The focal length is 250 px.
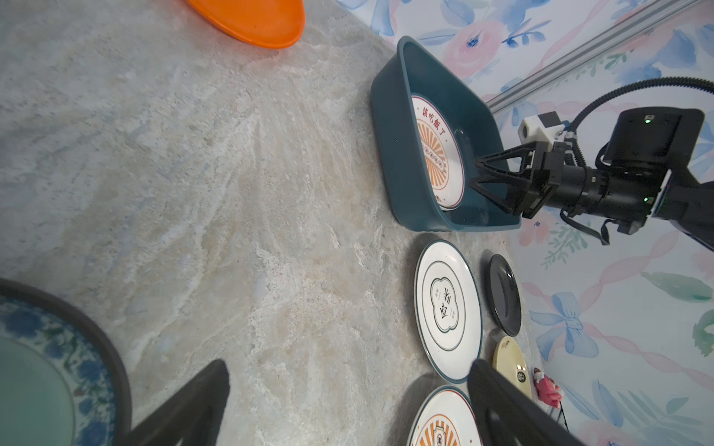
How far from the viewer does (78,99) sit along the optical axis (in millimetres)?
152

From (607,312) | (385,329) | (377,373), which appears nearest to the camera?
(377,373)

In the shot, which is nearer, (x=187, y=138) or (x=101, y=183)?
(x=101, y=183)

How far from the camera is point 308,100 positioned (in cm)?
27.9

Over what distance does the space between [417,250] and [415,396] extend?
0.169m

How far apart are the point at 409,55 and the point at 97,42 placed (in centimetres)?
32.3

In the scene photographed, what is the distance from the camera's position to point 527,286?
67.3 cm

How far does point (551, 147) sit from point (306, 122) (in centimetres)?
33.6

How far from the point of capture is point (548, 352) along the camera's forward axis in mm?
638

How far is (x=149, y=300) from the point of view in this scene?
0.153 meters

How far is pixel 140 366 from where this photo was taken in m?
0.145

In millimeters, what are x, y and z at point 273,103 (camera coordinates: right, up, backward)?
(-78, 115, -248)

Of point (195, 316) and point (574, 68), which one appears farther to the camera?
point (574, 68)

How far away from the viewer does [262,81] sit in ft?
0.802

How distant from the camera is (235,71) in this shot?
0.228 m

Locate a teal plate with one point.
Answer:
(34, 370)

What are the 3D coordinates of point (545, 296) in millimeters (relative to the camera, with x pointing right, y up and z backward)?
(501, -167, -645)

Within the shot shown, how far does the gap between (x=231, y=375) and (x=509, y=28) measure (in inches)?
27.74
